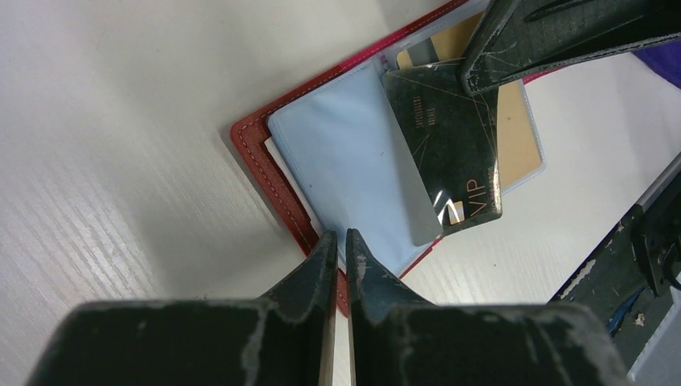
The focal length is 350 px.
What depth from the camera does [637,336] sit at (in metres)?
0.289

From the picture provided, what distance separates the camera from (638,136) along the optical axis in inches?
11.16

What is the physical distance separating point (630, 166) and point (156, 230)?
1.116 feet

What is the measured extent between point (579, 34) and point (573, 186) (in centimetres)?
14.5

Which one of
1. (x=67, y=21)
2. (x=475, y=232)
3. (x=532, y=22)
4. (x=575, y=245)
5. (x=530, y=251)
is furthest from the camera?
(x=575, y=245)

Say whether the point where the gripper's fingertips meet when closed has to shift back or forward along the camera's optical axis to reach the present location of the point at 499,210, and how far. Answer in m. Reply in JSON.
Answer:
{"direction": "forward", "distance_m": 0.027}

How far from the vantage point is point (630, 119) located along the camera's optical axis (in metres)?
0.277

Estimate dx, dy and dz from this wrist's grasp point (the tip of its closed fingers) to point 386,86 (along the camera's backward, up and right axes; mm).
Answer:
(-5, 66, 20)

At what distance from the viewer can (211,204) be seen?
13.4 cm

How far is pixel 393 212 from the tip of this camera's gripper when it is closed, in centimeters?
3.0

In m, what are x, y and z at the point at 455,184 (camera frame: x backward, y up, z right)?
(-0.169, 0.005, 0.053)

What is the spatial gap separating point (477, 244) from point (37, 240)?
19.9 cm

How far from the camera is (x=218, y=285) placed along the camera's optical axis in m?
0.137

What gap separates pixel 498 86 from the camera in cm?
15.0

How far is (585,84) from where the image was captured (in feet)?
0.803

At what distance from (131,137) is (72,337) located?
10.8 cm

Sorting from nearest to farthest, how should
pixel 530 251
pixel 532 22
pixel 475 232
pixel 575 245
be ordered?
pixel 532 22, pixel 475 232, pixel 530 251, pixel 575 245

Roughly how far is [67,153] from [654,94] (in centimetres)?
40.3

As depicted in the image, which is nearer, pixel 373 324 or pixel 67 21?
pixel 373 324

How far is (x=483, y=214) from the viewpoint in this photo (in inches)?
6.93

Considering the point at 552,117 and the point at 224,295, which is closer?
the point at 224,295

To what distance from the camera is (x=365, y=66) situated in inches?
6.01

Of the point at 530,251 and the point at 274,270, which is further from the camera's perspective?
the point at 530,251

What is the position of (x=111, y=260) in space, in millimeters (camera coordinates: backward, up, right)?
(-120, -23, -82)

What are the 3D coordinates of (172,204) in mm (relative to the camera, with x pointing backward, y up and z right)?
(-128, -4, -64)

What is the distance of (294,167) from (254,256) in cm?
4.0

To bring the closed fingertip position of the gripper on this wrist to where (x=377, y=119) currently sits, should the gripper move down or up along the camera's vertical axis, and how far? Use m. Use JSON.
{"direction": "up", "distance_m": 0.052}
